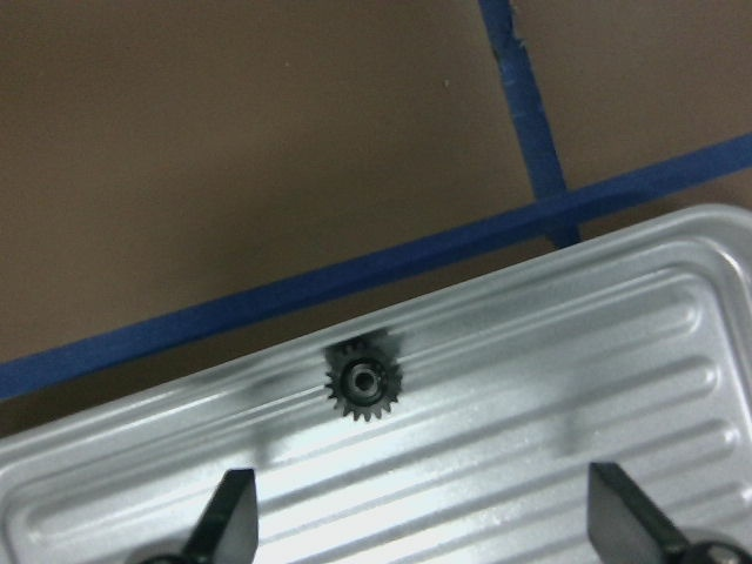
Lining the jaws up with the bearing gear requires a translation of 2 centimeters left and 3 centimeters up.
